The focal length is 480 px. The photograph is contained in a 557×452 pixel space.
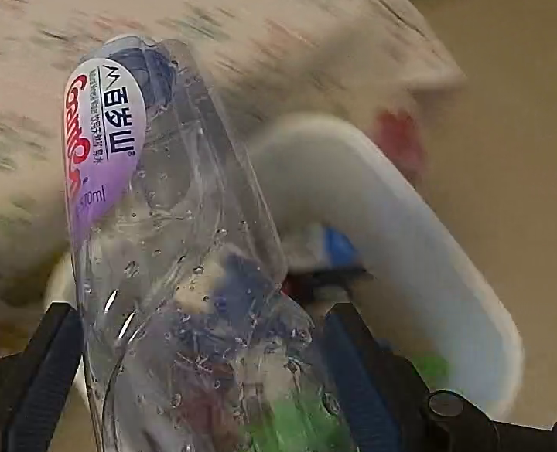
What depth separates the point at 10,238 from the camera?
235 millimetres

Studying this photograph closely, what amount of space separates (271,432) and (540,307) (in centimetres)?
55.0

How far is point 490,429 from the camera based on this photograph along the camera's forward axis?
0.073m

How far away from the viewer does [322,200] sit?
352mm

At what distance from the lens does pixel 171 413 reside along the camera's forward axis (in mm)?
95

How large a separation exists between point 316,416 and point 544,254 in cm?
56.4

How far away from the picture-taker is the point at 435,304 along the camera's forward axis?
306 millimetres

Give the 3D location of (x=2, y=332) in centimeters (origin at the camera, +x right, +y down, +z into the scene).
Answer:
(-21.0, 8.8, 32.0)

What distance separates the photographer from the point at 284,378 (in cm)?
10.3

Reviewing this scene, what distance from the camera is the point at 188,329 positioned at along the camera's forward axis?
0.103 meters

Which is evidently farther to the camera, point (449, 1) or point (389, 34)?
point (449, 1)

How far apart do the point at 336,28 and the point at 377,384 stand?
0.237 metres

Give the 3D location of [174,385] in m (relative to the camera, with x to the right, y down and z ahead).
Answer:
(-0.022, 0.035, 0.098)

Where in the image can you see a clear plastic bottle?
[202, 342]

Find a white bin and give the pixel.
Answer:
(457,265)

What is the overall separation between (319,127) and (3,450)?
0.267 meters

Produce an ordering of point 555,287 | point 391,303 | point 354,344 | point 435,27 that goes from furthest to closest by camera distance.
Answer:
point 435,27 → point 555,287 → point 391,303 → point 354,344

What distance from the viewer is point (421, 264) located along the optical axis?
301mm
